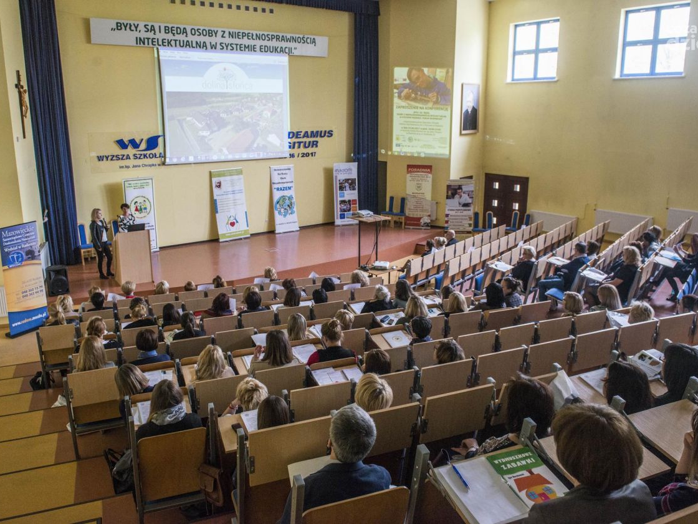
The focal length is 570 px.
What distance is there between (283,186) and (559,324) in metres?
9.29

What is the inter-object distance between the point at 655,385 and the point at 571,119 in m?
10.3

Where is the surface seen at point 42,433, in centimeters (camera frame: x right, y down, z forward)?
(-275, 154, 518)

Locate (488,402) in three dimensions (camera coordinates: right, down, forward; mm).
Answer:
(871, 874, 3564)

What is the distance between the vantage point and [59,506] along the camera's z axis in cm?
405

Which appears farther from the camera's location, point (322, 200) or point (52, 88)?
point (322, 200)

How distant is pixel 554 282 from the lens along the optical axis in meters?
8.28

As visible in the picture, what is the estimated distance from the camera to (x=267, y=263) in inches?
441

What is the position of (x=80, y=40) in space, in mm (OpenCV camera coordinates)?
(-4969, -4094, 10659)

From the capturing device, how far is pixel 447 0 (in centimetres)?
1302

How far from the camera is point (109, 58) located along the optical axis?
36.1ft

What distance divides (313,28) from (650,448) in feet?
41.4

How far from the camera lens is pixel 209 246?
40.8 feet

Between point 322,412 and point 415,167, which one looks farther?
point 415,167

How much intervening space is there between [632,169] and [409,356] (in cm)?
934

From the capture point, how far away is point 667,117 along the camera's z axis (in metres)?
11.2

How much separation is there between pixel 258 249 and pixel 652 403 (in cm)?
971

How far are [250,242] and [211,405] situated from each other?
31.6 ft

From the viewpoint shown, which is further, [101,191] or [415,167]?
[415,167]

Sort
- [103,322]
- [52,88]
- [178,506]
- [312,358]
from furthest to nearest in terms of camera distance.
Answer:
[52,88]
[103,322]
[312,358]
[178,506]

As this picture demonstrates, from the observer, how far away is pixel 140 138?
11.6 metres

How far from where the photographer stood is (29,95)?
33.2 ft

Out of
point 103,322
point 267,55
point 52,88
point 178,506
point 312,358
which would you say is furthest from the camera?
point 267,55
